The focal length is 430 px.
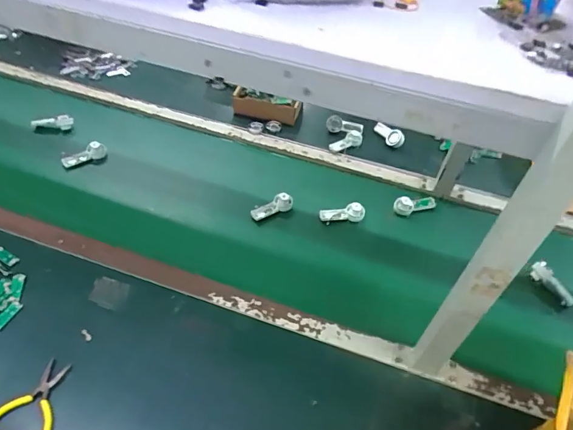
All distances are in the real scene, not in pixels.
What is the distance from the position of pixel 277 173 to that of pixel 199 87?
361 mm

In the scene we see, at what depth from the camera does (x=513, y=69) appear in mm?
474

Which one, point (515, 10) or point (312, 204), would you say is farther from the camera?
point (312, 204)

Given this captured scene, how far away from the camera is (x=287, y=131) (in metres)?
1.104

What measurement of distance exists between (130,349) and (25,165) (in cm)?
51.9

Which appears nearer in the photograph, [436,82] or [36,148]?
[436,82]

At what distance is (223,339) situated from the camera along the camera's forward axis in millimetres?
685

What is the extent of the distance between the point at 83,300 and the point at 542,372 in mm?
757

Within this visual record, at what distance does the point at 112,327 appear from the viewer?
2.249 ft

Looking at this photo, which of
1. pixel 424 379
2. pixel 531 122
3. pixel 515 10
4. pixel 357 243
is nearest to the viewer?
pixel 531 122

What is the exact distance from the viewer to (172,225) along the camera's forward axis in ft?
2.829

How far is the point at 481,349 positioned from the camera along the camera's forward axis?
73.1cm

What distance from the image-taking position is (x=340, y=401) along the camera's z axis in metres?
0.629

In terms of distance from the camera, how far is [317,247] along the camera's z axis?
0.852 m

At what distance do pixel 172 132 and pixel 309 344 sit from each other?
625mm

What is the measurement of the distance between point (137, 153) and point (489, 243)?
775mm

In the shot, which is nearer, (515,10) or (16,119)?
(515,10)

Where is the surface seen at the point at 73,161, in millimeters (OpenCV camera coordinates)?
(-455, -114, 918)

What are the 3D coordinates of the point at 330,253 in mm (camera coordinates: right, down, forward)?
(86, 76, 846)

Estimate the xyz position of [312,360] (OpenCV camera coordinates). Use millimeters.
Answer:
(41, 227, 668)

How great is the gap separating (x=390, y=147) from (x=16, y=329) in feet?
2.855

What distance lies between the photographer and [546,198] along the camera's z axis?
1.366 feet

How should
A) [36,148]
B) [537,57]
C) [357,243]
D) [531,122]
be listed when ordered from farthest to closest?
[36,148] > [357,243] > [537,57] > [531,122]
